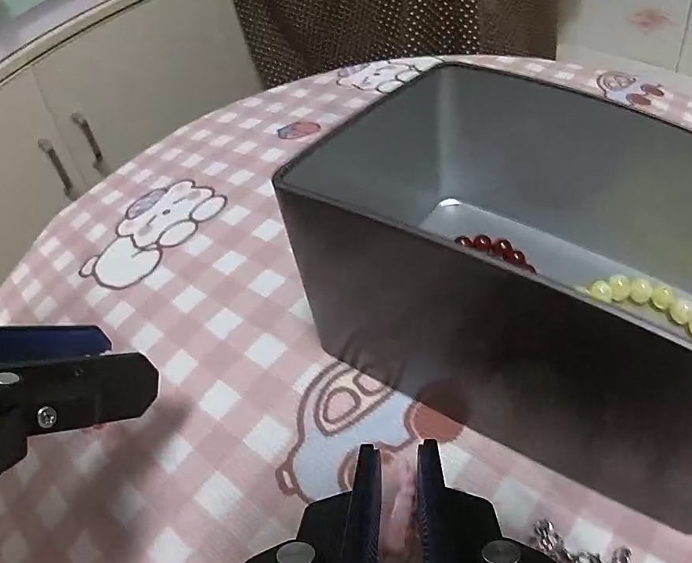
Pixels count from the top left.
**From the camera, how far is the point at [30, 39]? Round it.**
~63 centimeters

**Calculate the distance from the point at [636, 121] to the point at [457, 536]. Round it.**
~14 centimeters

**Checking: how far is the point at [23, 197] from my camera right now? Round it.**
~61 centimeters

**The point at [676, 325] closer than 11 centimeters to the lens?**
no

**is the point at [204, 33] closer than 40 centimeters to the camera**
no

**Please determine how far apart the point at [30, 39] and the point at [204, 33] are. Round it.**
~34 centimeters

